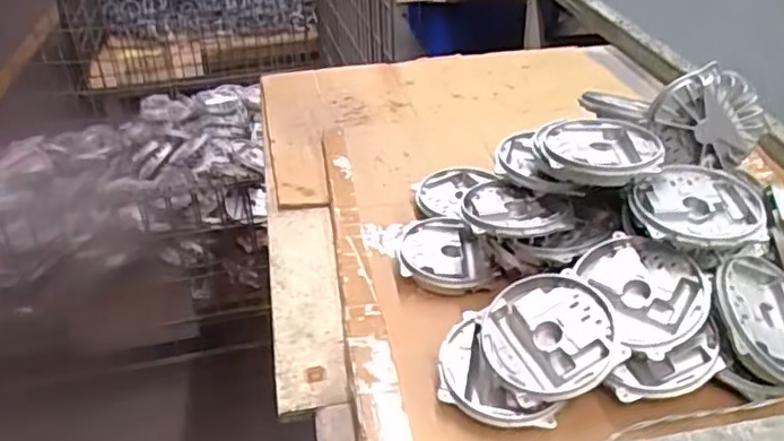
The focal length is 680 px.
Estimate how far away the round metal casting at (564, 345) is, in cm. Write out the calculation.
Endpoints: (481, 347), (629, 348)
True size ≈ 12.2 cm
Apparent size = √((629 - 481)² + (348 - 347)²) = 148 px
Distance = focal length × true size / apparent size = 680 × 12.2 / 148 = 56.1 cm
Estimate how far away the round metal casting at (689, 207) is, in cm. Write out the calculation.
Endpoints: (629, 207), (765, 207)
True size ≈ 12.0 cm
Apparent size = 765 - 629 = 136 px
Distance = focal length × true size / apparent size = 680 × 12.0 / 136 = 60.0 cm
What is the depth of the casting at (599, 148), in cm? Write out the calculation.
Endpoints: (536, 152), (665, 152)
True size ≈ 12.2 cm
Apparent size = 665 - 536 = 129 px
Distance = focal length × true size / apparent size = 680 × 12.2 / 129 = 64.3 cm
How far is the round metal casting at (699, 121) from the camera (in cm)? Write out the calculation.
Endpoints: (647, 115), (764, 115)
True size ≈ 11.5 cm
Apparent size = 764 - 647 = 117 px
Distance = focal length × true size / apparent size = 680 × 11.5 / 117 = 66.8 cm
